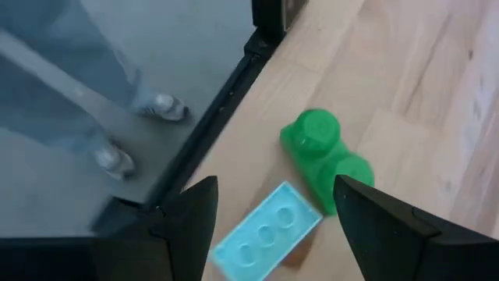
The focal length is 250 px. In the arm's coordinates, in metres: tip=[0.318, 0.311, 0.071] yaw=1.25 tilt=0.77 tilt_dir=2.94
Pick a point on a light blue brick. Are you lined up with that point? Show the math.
Light blue brick: pixel (265, 233)
Going straight down, the gripper lands at: (277, 204)
Error right in the picture ≈ -0.008 m
Error up in the picture ≈ -0.016 m
Picture right, in the arm's axes = (cos(yaw), sin(yaw)) = (cos(1.25), sin(1.25)) = (0.315, 0.949)
Picture up, in the arm's axes = (-sin(yaw), cos(yaw)) = (-0.949, 0.315)
Move = error right × picture right + error up × picture up = -0.008 × (0.315, 0.949) + (-0.016) × (-0.949, 0.315) = (0.013, -0.013) m
Target = tip + move = (0.318, 0.311) + (0.013, -0.013) = (0.331, 0.298) m
Length of the move = √(0.013² + (-0.013)²) = 0.018 m
Lined up (within 0.02 m)? 0.018 < 0.02, so yes
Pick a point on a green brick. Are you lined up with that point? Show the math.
Green brick: pixel (323, 156)
Going straight down, the gripper lands at: (277, 204)
Error right in the picture ≈ 0.028 m
Error up in the picture ≈ 0.025 m
Picture right, in the arm's axes = (cos(yaw), sin(yaw)) = (cos(1.25), sin(1.25)) = (0.315, 0.949)
Picture up, in the arm's axes = (-sin(yaw), cos(yaw)) = (-0.949, 0.315)
Move = error right × picture right + error up × picture up = 0.028 × (0.315, 0.949) + 0.025 × (-0.949, 0.315) = (-0.015, 0.034) m
Target = tip + move = (0.318, 0.311) + (-0.015, 0.034) = (0.303, 0.345) m
Length of the move = √((-0.015)² + 0.034²) = 0.037 m
Lined up (within 0.02 m)? 0.037 ≥ 0.02, so no
